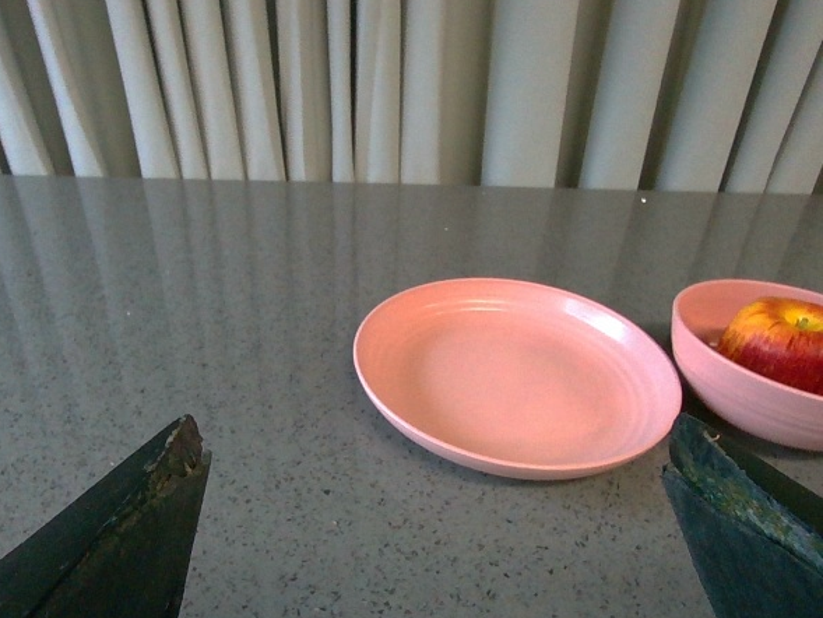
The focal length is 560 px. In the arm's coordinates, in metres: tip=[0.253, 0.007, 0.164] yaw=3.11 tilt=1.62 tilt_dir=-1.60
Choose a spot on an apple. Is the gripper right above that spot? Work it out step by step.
Apple: pixel (774, 336)
Where the gripper would land: below the picture
Error right in the picture ≈ 0.216 m
Error up in the picture ≈ 0.186 m
Picture right, in the arm's axes = (cos(yaw), sin(yaw)) = (cos(3.11), sin(3.11)) = (-1.000, 0.032)
Picture up, in the arm's axes = (-sin(yaw), cos(yaw)) = (-0.032, -1.000)
Move = error right * picture right + error up * picture up = 0.216 * (-1.000, 0.032) + 0.186 * (-0.032, -1.000) = (-0.222, -0.179) m
New position = tip + move = (0.253, 0.007) + (-0.222, -0.179) = (0.031, -0.172) m
Distance to move = sqrt((-0.222)^2 + (-0.179)^2) = 0.285 m
Lined up (within 0.02 m)? 0.285 >= 0.02, so no
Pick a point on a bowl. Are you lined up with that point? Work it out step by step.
Bowl: pixel (771, 410)
Where the gripper would land: below the picture
Error right in the picture ≈ 0.197 m
Error up in the picture ≈ 0.145 m
Picture right, in the arm's axes = (cos(yaw), sin(yaw)) = (cos(3.11), sin(3.11)) = (-1.000, 0.032)
Picture up, in the arm's axes = (-sin(yaw), cos(yaw)) = (-0.032, -1.000)
Move = error right * picture right + error up * picture up = 0.197 * (-1.000, 0.032) + 0.145 * (-0.032, -1.000) = (-0.202, -0.139) m
New position = tip + move = (0.253, 0.007) + (-0.202, -0.139) = (0.051, -0.132) m
Distance to move = sqrt((-0.202)^2 + (-0.139)^2) = 0.245 m
Lined up (within 0.02 m)? 0.245 >= 0.02, so no
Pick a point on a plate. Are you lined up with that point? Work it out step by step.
Plate: pixel (523, 381)
Where the gripper would land: below the picture
Error right in the picture ≈ 0.090 m
Error up in the picture ≈ 0.216 m
Picture right, in the arm's axes = (cos(yaw), sin(yaw)) = (cos(3.11), sin(3.11)) = (-1.000, 0.032)
Picture up, in the arm's axes = (-sin(yaw), cos(yaw)) = (-0.032, -1.000)
Move = error right * picture right + error up * picture up = 0.090 * (-1.000, 0.032) + 0.216 * (-0.032, -1.000) = (-0.097, -0.213) m
New position = tip + move = (0.253, 0.007) + (-0.097, -0.213) = (0.156, -0.206) m
Distance to move = sqrt((-0.097)^2 + (-0.213)^2) = 0.234 m
Lined up (within 0.02 m)? 0.234 >= 0.02, so no
